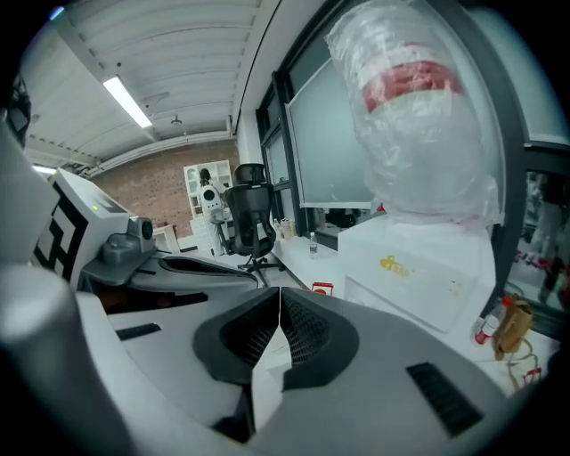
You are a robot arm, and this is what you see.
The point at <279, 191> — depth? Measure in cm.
About 228.9 cm from the camera.

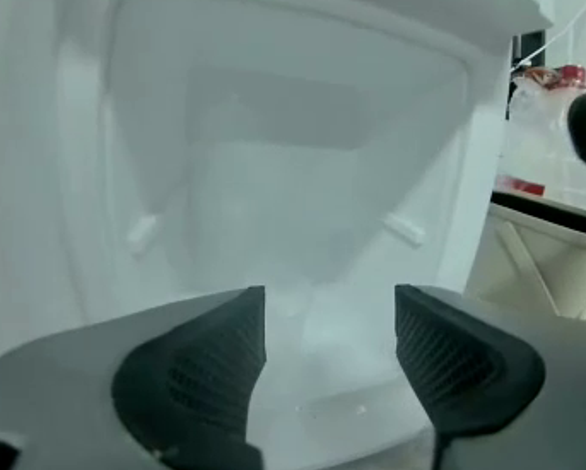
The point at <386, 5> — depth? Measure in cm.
About 9.6 cm from the camera.

